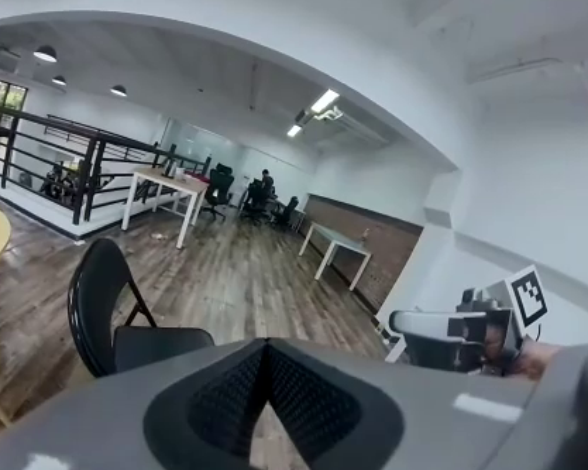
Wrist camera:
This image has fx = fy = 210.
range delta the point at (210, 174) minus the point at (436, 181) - 1.43m.
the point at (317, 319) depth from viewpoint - 2.20m.
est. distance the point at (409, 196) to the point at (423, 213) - 0.45m.
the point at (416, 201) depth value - 2.94m.
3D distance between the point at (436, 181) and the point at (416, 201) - 0.59m.
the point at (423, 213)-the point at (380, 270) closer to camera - The point at (423, 213).
